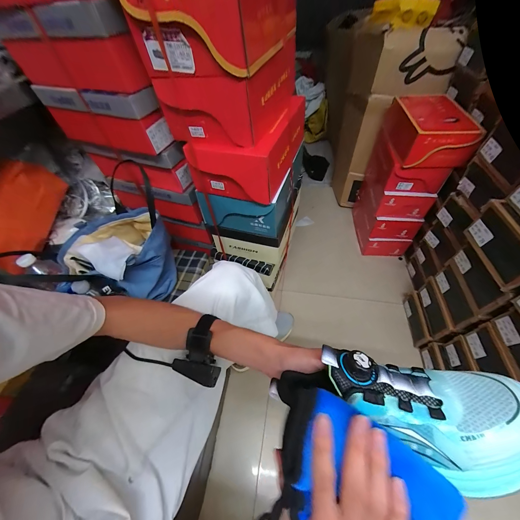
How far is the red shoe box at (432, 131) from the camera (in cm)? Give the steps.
Endpoints: (380, 131), (485, 131)
Real size ≈ 36.5 cm
Size in the image = 485 − 380 = 105 px
Focal length ≈ 220 px
Distance from the camera = focal length × real size / size in the image = 220 × 36.5 / 105 = 76.5 cm
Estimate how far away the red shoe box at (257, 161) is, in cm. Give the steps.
Endpoints: (193, 181), (303, 131)
Real size ≈ 29.9 cm
Size in the image = √((303 − 193)² + (181 − 131)²) = 121 px
Distance from the camera = focal length × real size / size in the image = 220 × 29.9 / 121 = 54.4 cm
